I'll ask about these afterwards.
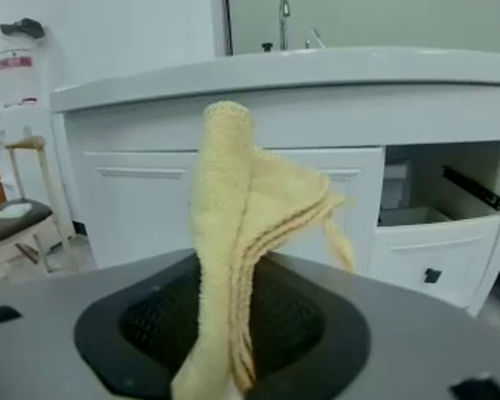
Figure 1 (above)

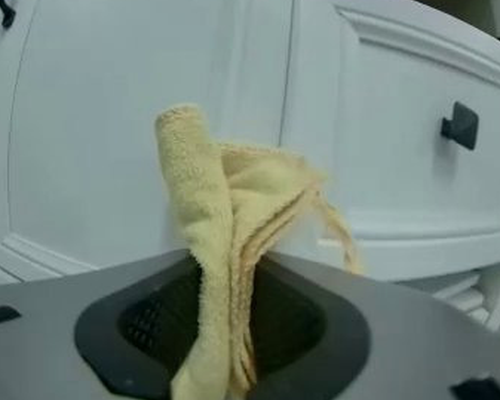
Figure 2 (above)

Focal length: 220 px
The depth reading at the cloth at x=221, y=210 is 3.8 in.
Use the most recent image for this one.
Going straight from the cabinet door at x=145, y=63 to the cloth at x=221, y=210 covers 4.8 in.
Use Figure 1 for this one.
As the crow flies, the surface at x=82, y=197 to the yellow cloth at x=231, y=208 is 21.3 in.
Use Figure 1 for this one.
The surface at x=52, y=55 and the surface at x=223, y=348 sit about 62.8 in from each other.
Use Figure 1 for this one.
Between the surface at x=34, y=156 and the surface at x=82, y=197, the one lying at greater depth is the surface at x=34, y=156.
